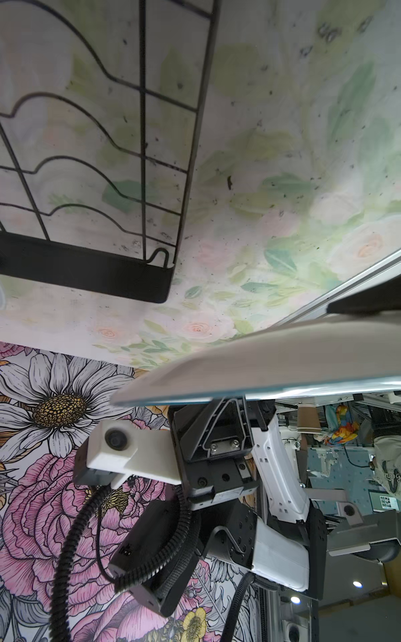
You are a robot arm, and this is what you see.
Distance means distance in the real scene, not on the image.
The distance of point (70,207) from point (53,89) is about 8.8cm.
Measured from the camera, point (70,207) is 22.2cm away.
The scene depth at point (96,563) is 48.1cm.
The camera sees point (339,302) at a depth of 8.7cm.
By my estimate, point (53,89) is 15.0cm from the camera.
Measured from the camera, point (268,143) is 17.2cm away.
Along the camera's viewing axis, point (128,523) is 53.2cm out.
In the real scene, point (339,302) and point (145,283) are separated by 18.5cm, point to point.
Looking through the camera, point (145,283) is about 23.1cm away.
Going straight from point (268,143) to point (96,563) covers 76.6cm.
